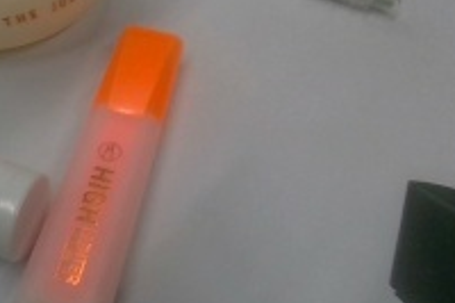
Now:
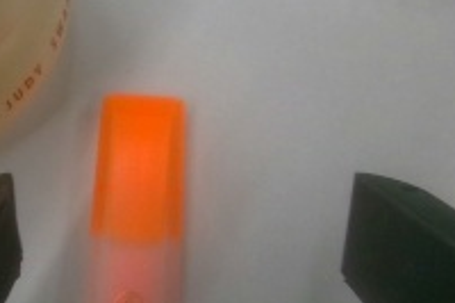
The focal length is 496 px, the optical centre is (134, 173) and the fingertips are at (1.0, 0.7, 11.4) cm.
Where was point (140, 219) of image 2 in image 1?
[133, 100]
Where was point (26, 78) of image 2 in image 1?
out of view
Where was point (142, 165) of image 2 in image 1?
[142, 68]
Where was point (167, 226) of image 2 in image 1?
[153, 110]
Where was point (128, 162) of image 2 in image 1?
[132, 65]
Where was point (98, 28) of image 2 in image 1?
out of view
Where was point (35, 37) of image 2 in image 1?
out of view
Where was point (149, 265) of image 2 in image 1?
[133, 130]
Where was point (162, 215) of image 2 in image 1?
[151, 101]
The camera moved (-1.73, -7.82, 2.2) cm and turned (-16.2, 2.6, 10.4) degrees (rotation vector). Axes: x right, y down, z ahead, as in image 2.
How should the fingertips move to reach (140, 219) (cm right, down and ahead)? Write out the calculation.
Same point in image 1: (133, 100)
Lens distortion: small
Corrected for the turn = (133, 100) rotated by (16.2, -2.6, -10.4) degrees = (81, -50)
Shift in y = -50 - 219 = -269 px
Pixels from centre = -50 - 173 = -223 px
Depth = (focal length · move down - pixels from centre · move ahead) / shift = (496 · (-7.82) - (-223) · 2.2) / (-269) = (-3878.72 - (-490.6)) / (-269) = -3388.12 / (-269) = 12.6 cm
Right of the camera = (x - centre x) · depth / focal length = (140 - 134) · 12.6 / 496 = 0.2 cm
Down from the camera = (y - centre y) · depth / focal length = (219 - 173) · 12.6 / 496 = 1.2 cm
Offset = (right, down, depth) - fingertips = (0.2, 1.2, 12.6) - (1.0, 0.7, 11.4) = (-0.8, 0.5, 1.2) cm
Is that point where the fingertips would close? maybe
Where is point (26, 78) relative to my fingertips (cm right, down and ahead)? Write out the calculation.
Same point in image 1: out of view, so can't triangulate
Depth by eye ≈ 12.6 cm
Right of the camera = (x - centre x) · depth / focal length = (26 - 134) · 12.6 / 496 = -2.7 cm
Down from the camera = (y - centre y) · depth / focal length = (78 - 173) · 12.6 / 496 = -2.4 cm
Offset = (right, down, depth) - fingertips = (-2.7, -2.4, 12.6) - (1.0, 0.7, 11.4) = (-3.7, -3.1, 1.2) cm
Is that point where the fingertips would close? no
